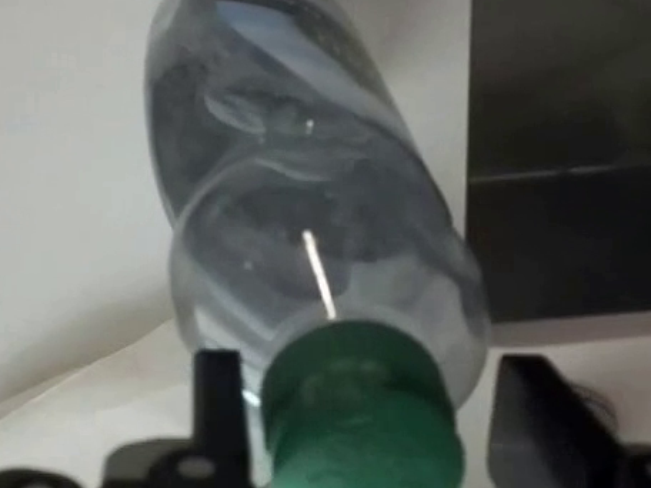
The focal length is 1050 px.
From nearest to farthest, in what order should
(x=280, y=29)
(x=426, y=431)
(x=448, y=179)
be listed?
(x=426, y=431) → (x=280, y=29) → (x=448, y=179)

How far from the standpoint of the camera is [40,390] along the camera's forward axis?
0.382m

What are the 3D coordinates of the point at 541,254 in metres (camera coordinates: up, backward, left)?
(-0.006, -0.513, -0.100)

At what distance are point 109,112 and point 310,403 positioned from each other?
22.5cm

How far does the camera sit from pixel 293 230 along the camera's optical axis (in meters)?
0.187

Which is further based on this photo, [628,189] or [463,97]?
[628,189]

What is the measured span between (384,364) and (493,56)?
0.419m

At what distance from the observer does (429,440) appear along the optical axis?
0.148 meters

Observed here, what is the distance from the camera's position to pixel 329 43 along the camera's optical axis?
266mm

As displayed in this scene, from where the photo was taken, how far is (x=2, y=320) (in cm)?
38.5

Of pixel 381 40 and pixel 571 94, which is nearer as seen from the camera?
pixel 381 40

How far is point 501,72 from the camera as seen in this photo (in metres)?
0.556

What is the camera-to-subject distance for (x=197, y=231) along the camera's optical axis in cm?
19.3

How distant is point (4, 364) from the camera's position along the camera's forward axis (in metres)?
0.393

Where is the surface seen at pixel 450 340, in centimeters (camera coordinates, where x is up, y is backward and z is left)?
(-1.6, -17.9, -2.0)

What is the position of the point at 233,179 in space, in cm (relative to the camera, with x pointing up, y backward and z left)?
(1.2, -19.8, 1.8)

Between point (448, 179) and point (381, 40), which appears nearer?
point (381, 40)

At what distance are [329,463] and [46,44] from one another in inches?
9.29

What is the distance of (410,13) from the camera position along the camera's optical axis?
35.2 cm

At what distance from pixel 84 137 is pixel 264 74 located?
14.3 cm

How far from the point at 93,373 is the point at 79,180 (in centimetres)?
7.0

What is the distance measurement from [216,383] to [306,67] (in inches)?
4.20

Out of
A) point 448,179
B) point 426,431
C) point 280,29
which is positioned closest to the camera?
point 426,431
